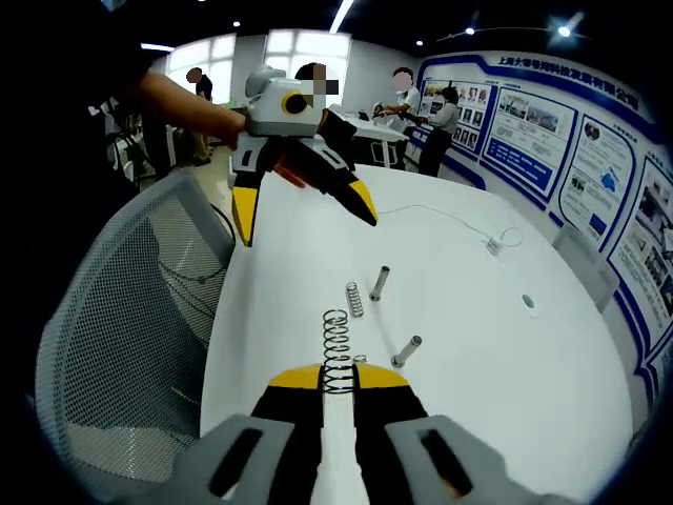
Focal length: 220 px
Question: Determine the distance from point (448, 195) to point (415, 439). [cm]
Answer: 84.8 centimetres

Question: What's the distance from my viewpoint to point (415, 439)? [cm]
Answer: 4.4 centimetres

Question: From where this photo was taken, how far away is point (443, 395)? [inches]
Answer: 8.4 inches

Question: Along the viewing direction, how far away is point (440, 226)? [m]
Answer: 0.529 metres

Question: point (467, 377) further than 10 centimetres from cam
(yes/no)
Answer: yes

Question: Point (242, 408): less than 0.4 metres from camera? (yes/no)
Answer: yes

